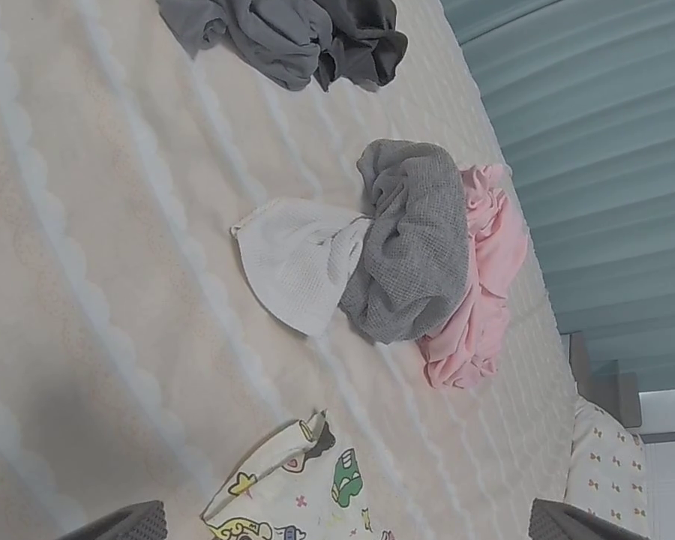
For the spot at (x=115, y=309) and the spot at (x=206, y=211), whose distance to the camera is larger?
The spot at (x=206, y=211), it's more distant.
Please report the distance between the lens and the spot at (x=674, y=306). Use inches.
I'd estimate 50.3 in.
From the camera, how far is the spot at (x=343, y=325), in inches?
Close to 14.2 in.
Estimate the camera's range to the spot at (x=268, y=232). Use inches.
Around 11.4 in.
